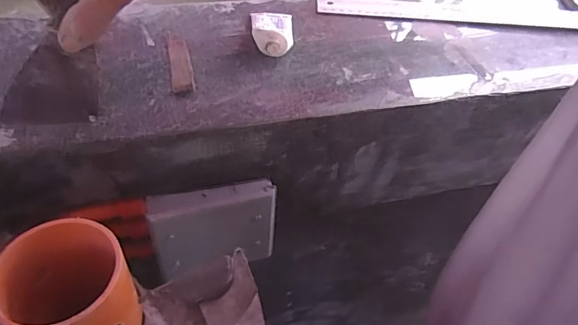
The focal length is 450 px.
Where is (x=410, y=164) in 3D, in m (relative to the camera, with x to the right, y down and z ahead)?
(0.128, 0.002, 0.477)

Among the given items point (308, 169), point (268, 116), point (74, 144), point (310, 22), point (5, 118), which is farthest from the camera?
point (310, 22)

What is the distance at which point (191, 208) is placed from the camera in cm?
40.1

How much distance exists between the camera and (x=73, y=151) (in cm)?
34.8

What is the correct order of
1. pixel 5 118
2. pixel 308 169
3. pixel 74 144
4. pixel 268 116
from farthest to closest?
pixel 308 169 → pixel 268 116 → pixel 74 144 → pixel 5 118

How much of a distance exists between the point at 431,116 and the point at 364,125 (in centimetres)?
6.9

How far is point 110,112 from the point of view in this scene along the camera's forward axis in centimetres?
37.1

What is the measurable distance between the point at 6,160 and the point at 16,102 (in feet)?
0.177

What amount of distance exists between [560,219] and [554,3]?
0.529 metres

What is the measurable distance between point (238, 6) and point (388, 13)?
17.5cm

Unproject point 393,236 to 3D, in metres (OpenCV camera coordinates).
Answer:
(0.158, 0.112, 0.681)

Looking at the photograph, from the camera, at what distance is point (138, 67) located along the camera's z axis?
422 mm

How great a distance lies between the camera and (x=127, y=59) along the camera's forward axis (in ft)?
1.421

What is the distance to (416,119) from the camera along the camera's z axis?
0.426 meters

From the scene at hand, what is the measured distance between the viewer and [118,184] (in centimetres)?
38.4

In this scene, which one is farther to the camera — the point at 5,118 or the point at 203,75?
the point at 203,75

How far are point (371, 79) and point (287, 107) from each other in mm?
97

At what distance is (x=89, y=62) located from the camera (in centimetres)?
32.5

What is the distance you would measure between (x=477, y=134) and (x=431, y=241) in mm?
308

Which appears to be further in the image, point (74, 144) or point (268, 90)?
point (268, 90)

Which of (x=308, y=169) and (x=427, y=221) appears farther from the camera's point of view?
(x=427, y=221)

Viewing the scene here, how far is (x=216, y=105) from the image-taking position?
0.391 m

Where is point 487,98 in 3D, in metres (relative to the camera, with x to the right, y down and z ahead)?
(0.190, -0.062, 0.433)
